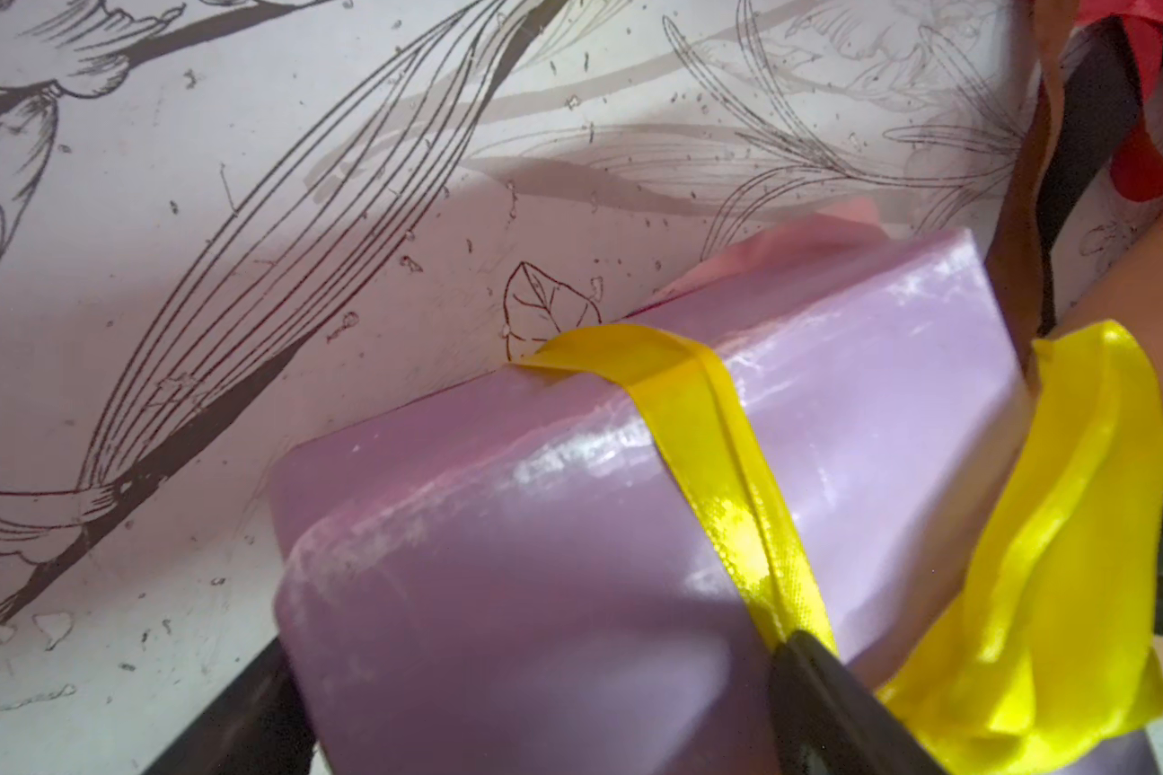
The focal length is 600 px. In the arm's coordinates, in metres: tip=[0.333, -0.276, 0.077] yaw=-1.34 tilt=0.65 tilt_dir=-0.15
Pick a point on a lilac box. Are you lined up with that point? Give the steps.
Lilac box: pixel (525, 645)
Where the gripper would land, going straight down: (548, 663)
Gap right in the image ≈ -0.007 m
Gap up in the image ≈ 0.009 m
Image right, in the arm's axes = (cos(yaw), sin(yaw)) = (cos(-1.34), sin(-1.34)) = (0.229, -0.973)
Image up, in the arm's axes = (-sin(yaw), cos(yaw)) = (0.973, 0.229)
Move = gap right × image right + gap up × image up = -0.007 × (0.229, -0.973) + 0.009 × (0.973, 0.229) = (0.007, 0.009) m
Target = tip + move = (0.333, -0.276) + (0.007, 0.009) = (0.340, -0.267) m
Length of the move = √(0.007² + 0.009²) = 0.011 m
Lined up (within 0.02 m)? 0.011 < 0.02, so yes
